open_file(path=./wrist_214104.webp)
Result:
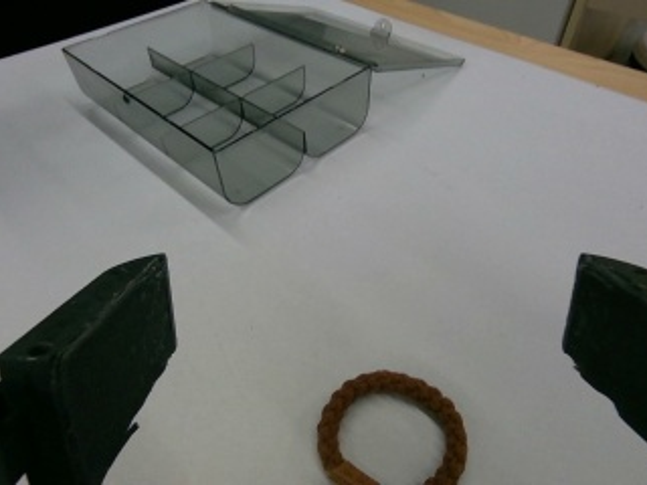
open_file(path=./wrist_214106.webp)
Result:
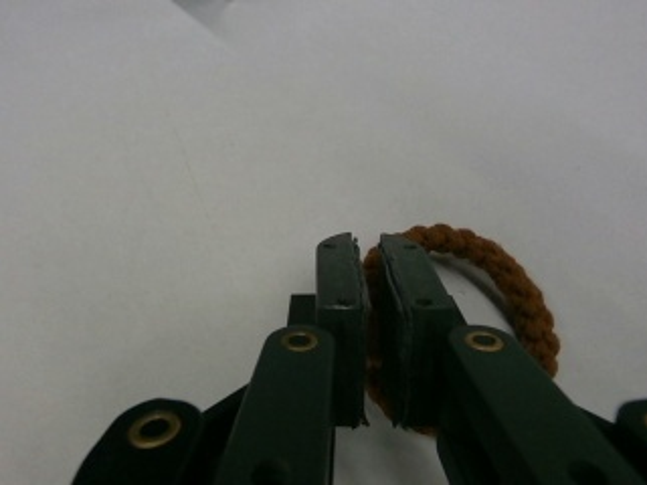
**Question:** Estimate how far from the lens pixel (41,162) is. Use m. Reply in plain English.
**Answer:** Relative to the camera, pixel (41,162) sits at a depth of 0.145 m.

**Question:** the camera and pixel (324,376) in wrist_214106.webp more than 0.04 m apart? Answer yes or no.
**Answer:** Yes.

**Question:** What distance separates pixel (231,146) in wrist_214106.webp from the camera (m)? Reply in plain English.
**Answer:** Pixel (231,146) in wrist_214106.webp is at a depth of 0.145 m.

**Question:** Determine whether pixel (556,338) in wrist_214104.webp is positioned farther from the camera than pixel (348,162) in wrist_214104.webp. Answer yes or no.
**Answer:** No.

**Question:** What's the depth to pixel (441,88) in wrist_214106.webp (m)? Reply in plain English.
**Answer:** The camera is separated from pixel (441,88) in wrist_214106.webp by 0.154 m.

